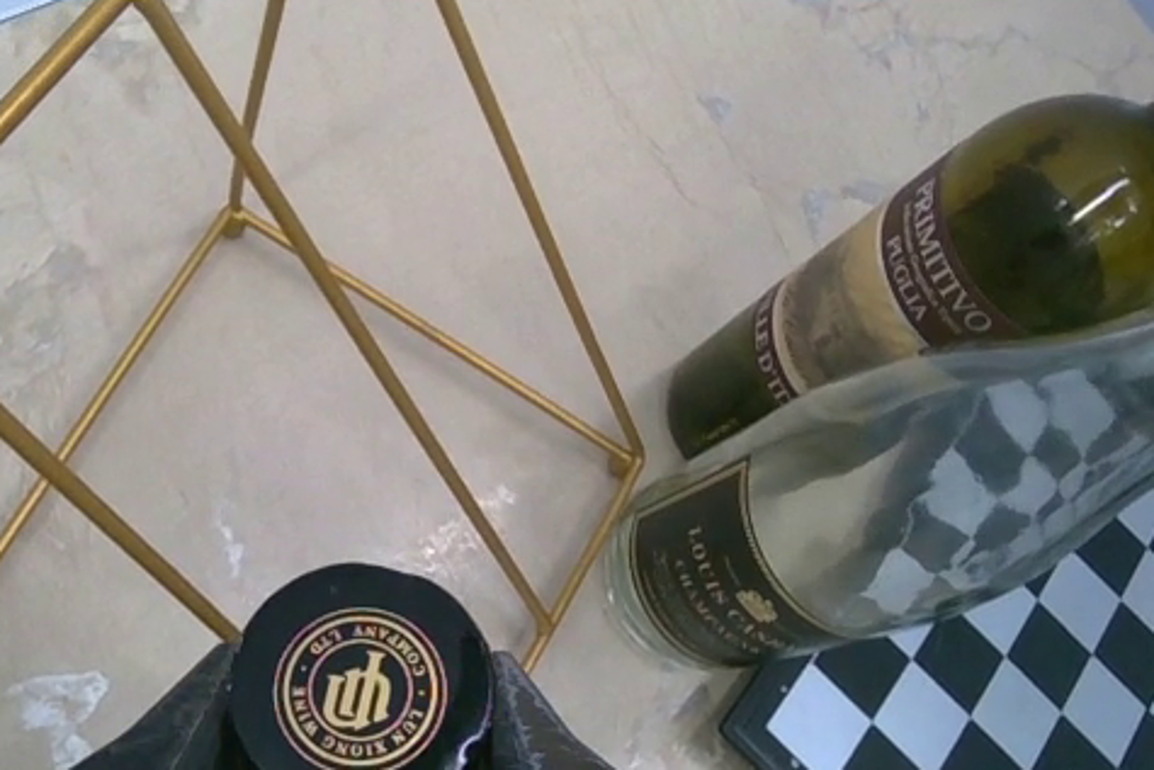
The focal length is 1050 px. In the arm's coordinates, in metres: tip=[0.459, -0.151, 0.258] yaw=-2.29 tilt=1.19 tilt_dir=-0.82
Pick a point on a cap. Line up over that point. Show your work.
Cap: pixel (358, 705)
Going straight down, the gripper lands at: (365, 668)
Error right in the picture ≈ -0.008 m
Error up in the picture ≈ -0.010 m
Picture right, in the arm's axes = (cos(yaw), sin(yaw)) = (cos(-2.29), sin(-2.29)) = (-0.659, -0.752)
Picture up, in the arm's axes = (-sin(yaw), cos(yaw)) = (0.752, -0.659)
Move = error right × picture right + error up × picture up = -0.008 × (-0.659, -0.752) + (-0.010) × (0.752, -0.659) = (-0.002, 0.013) m
Target = tip + move = (0.459, -0.151) + (-0.002, 0.013) = (0.457, -0.138) m
Distance to move = √((-0.002)² + 0.013²) = 0.013 m
Lined up before the move (within 0.02 m)? 0.013 < 0.02, so yes
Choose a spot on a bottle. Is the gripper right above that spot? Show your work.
Bottle: pixel (917, 487)
Going straight down, the gripper lands at: (365, 668)
Error right in the picture ≈ 0.167 m
Error up in the picture ≈ 0.070 m
Picture right, in the arm's axes = (cos(yaw), sin(yaw)) = (cos(-2.29), sin(-2.29)) = (-0.659, -0.752)
Picture up, in the arm's axes = (-sin(yaw), cos(yaw)) = (0.752, -0.659)
Move = error right × picture right + error up × picture up = 0.167 × (-0.659, -0.752) + 0.070 × (0.752, -0.659) = (-0.057, -0.172) m
Target = tip + move = (0.459, -0.151) + (-0.057, -0.172) = (0.402, -0.323) m
Distance to move = √((-0.057)² + (-0.172)²) = 0.181 m
Lined up (within 0.02 m)? 0.181 ≥ 0.02, so no
